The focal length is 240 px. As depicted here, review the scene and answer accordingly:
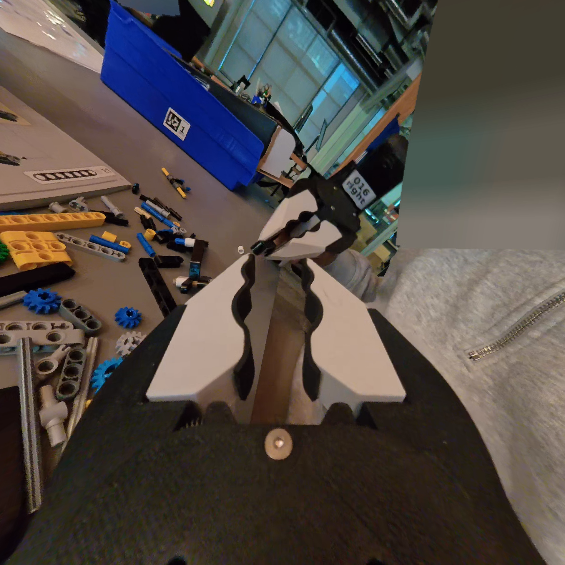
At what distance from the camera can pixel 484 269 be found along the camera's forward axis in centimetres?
21.8

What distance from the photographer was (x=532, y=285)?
18.2 centimetres

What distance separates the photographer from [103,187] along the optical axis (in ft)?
0.69

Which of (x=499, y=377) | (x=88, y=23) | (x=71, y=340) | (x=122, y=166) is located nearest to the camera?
(x=71, y=340)

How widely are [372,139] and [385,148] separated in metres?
2.73

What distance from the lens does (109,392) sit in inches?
2.51

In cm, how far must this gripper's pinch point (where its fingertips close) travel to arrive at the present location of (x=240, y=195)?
36.9

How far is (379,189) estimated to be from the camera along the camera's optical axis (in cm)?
26.0

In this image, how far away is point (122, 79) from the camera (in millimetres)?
380

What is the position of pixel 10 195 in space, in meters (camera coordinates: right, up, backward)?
(-0.165, 0.053, -0.144)

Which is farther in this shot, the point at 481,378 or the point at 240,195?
the point at 240,195

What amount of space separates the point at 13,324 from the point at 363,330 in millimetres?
153

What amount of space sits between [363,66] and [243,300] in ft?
20.45

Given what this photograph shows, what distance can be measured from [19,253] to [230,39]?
6873mm

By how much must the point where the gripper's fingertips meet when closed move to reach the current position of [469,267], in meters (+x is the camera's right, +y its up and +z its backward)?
(0.183, 0.000, -0.079)

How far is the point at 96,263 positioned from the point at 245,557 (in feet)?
0.59

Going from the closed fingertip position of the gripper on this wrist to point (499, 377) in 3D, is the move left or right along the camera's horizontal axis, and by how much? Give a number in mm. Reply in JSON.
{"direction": "right", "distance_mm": 152}

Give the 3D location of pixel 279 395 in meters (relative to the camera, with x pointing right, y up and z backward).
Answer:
(-0.002, -0.092, -0.193)

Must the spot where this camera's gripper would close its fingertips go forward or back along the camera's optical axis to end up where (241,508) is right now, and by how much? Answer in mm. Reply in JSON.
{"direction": "back", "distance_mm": 111}

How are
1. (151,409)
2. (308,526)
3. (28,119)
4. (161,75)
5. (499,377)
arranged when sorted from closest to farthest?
(308,526) < (151,409) < (499,377) < (28,119) < (161,75)

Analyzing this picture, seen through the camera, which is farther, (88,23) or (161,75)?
(88,23)

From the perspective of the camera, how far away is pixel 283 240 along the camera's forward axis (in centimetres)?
28.6

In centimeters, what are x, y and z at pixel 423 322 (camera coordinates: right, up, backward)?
(13.5, -3.8, -22.8)

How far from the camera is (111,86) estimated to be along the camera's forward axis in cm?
38.9

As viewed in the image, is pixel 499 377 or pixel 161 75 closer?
pixel 499 377

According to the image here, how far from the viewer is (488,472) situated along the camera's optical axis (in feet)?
0.16
